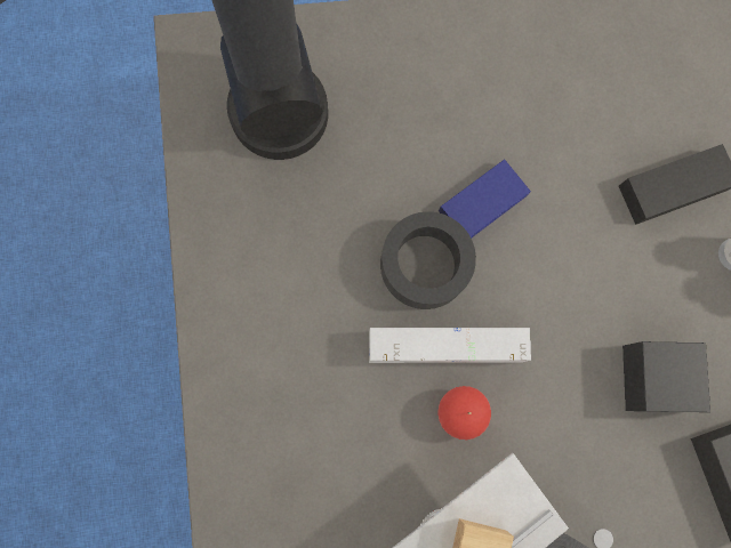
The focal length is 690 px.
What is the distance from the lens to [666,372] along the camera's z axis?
0.801 m

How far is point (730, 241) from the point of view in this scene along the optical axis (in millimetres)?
870

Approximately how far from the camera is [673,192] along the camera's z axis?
0.871 m

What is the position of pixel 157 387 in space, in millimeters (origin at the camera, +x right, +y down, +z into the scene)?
(-452, 247, 1528)

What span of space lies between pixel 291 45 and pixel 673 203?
0.516 meters

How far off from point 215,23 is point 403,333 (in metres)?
0.488

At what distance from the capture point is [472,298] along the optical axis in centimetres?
87.4

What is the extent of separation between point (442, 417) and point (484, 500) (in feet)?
0.370

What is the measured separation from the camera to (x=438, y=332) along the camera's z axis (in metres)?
0.817

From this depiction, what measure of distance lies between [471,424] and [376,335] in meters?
0.150

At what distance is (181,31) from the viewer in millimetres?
930

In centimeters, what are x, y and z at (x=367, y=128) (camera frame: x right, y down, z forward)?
(0.3, -19.1, 91.2)

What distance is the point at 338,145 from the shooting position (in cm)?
90.7

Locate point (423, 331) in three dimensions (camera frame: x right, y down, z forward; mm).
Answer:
(68, 68, 817)

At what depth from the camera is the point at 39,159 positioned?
161.5 cm

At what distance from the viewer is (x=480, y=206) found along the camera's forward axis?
2.864 ft
